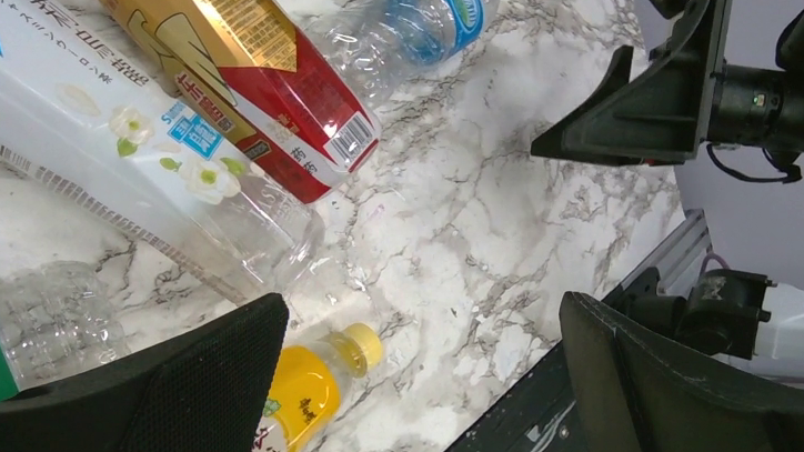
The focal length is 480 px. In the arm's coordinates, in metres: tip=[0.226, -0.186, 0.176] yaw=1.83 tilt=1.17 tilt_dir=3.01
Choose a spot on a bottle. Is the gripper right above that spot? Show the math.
Bottle: pixel (47, 331)
Spot straight below the gripper: (229, 306)
Gap right in the image ≈ -0.082 m
Gap up in the image ≈ -0.010 m
Image right, in the arm's axes = (cos(yaw), sin(yaw)) = (cos(1.83), sin(1.83)) = (-0.256, 0.967)
Image up, in the arm's axes = (-sin(yaw), cos(yaw)) = (-0.967, -0.256)
Move = gap right * image right + gap up * image up = -0.082 * (-0.256, 0.967) + (-0.010) * (-0.967, -0.256) = (0.031, -0.077) m
Goal = tip + move = (0.226, -0.186) + (0.031, -0.077) = (0.257, -0.263) m
Distance to move = sqrt(0.031^2 + (-0.077)^2) = 0.083 m
Lined up (within 0.02 m)? 0.083 >= 0.02, so no
